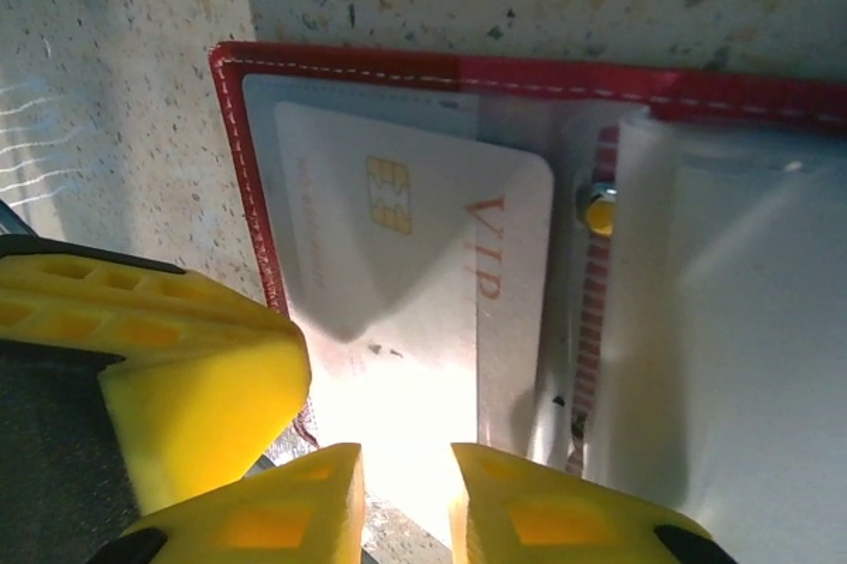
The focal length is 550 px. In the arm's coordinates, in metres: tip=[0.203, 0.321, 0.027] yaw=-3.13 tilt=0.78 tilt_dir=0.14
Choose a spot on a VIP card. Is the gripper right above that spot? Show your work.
VIP card: pixel (410, 274)
Spot straight below the gripper: (446, 434)
Error right in the image ~ -0.009 m
Error up in the image ~ 0.030 m
Image right, in the arm's axes = (cos(yaw), sin(yaw)) = (cos(-3.13), sin(-3.13)) = (-1.000, -0.012)
Image up, in the arm's axes = (-sin(yaw), cos(yaw)) = (0.012, -1.000)
Move = error right * image right + error up * image up = -0.009 * (-1.000, -0.012) + 0.030 * (0.012, -1.000) = (0.009, -0.030) m
Goal = tip + move = (0.203, 0.321) + (0.009, -0.030) = (0.212, 0.291) m
Length of the move = sqrt(0.009**2 + (-0.030)**2) = 0.031 m
Lined up (within 0.02 m)? 0.031 >= 0.02, so no
